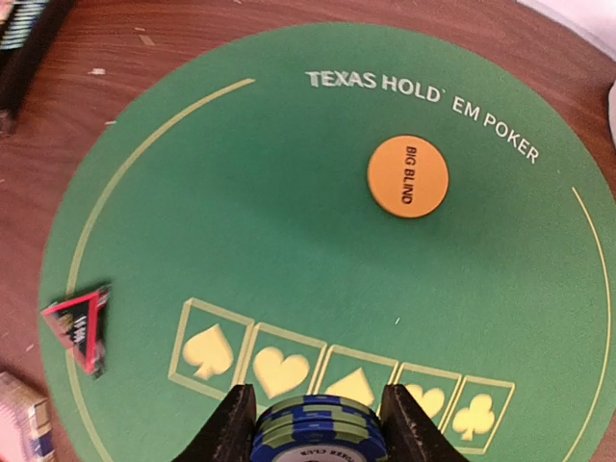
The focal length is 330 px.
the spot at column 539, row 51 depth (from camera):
0.193 m
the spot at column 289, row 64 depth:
0.195 m
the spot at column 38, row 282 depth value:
0.194 m
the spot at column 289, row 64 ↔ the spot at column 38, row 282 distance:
0.253 m
